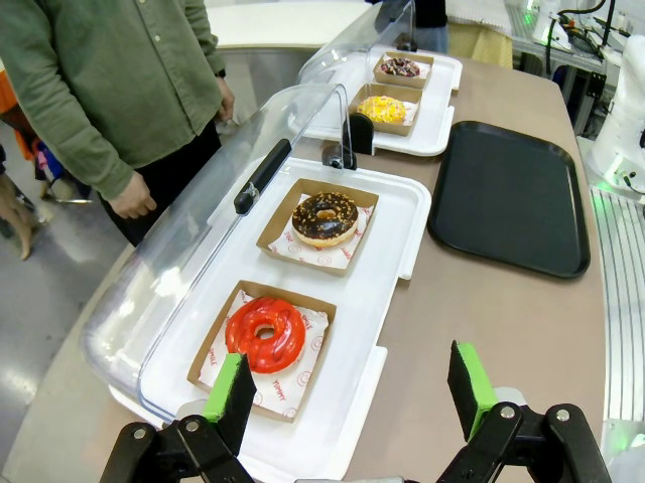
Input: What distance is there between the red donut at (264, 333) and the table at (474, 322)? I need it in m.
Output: Around 0.256 m
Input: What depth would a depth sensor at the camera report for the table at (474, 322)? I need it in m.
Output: Around 0.422 m
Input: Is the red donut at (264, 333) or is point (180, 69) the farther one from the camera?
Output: Point (180, 69)
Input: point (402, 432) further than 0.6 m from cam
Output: No
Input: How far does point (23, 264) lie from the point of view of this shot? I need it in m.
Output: Around 1.778 m
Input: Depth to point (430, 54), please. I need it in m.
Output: Around 0.919 m
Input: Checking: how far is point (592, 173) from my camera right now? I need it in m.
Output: Around 0.761 m
